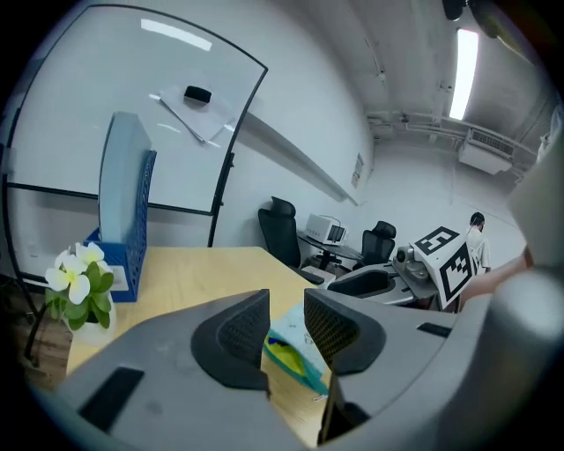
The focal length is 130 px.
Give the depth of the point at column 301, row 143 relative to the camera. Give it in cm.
104.3
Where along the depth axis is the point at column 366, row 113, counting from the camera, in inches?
68.5
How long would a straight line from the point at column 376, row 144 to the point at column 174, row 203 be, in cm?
376.0
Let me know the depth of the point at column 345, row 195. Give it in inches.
85.5
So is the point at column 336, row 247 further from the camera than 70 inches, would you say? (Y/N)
N
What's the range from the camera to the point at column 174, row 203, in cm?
48.3
